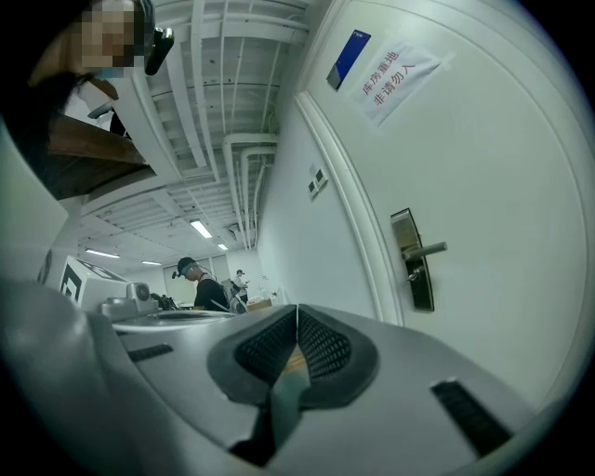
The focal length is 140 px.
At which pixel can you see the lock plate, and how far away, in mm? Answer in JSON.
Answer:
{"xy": [410, 259], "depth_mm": 359}

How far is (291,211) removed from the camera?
49.31 inches

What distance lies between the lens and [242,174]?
4.941 feet

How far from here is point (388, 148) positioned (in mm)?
351

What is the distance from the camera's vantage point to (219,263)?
387.6 cm

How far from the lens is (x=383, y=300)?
1.554ft

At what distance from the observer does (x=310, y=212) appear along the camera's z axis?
921 millimetres

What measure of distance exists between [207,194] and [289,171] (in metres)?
1.704

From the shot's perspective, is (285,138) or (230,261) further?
(230,261)

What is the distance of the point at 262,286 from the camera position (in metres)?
3.952

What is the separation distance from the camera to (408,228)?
353mm

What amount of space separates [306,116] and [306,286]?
130.7 cm

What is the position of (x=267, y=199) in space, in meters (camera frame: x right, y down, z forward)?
(-0.457, -0.572, 2.030)

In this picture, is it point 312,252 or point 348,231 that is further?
point 312,252

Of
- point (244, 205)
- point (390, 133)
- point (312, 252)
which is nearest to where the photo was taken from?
point (390, 133)

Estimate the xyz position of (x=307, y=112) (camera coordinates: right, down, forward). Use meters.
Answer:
(0.052, -0.710, 0.638)

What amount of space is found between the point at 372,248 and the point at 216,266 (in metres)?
4.334

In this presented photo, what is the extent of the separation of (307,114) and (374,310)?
1.055 metres
